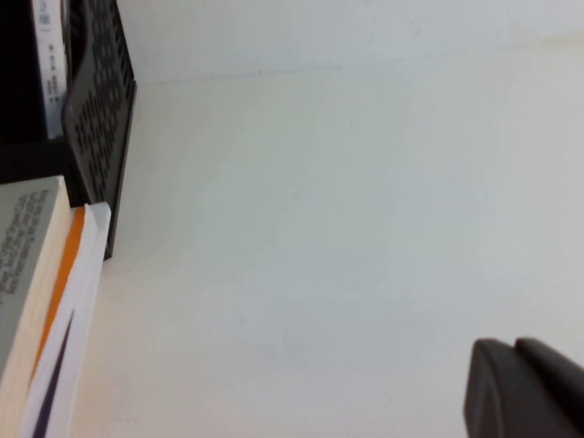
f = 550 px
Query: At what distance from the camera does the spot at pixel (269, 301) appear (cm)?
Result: 33.6 cm or so.
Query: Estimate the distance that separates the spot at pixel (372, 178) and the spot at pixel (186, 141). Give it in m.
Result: The distance is about 0.165 m.
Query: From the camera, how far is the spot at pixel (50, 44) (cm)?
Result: Roughly 31.4 cm from the viewpoint.
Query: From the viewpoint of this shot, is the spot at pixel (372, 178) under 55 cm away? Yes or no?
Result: Yes
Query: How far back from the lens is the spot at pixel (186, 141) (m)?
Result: About 0.479 m.
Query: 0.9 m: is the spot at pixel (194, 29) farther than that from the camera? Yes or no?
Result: No
